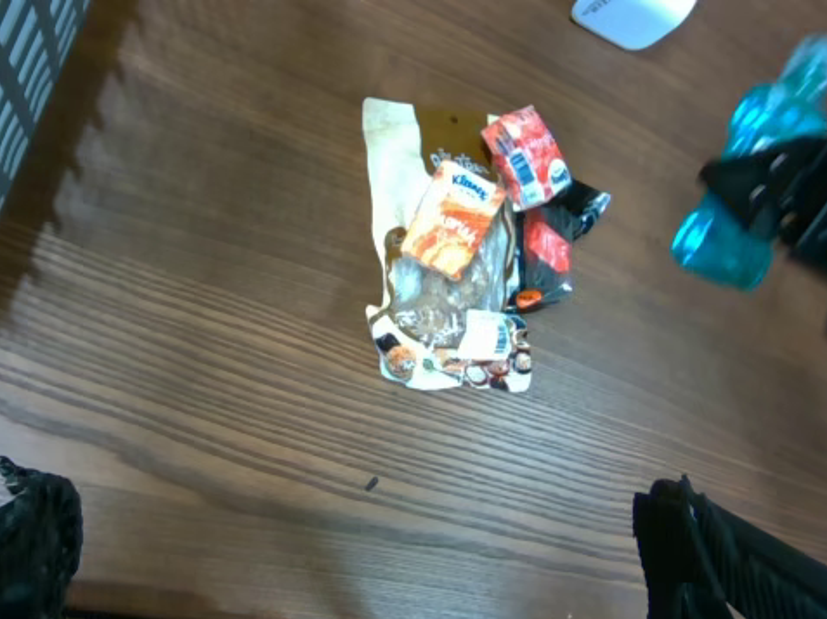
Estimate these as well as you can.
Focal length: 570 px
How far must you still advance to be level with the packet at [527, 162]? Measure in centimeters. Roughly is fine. About 37 cm, forward only.
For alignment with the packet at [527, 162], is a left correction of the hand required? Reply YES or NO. NO
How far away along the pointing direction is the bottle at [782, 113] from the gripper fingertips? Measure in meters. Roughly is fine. 0.30 m along the approach axis.
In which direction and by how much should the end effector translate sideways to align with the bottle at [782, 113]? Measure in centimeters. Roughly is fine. Estimate: 26 cm right.
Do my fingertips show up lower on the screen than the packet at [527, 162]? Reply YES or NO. YES.
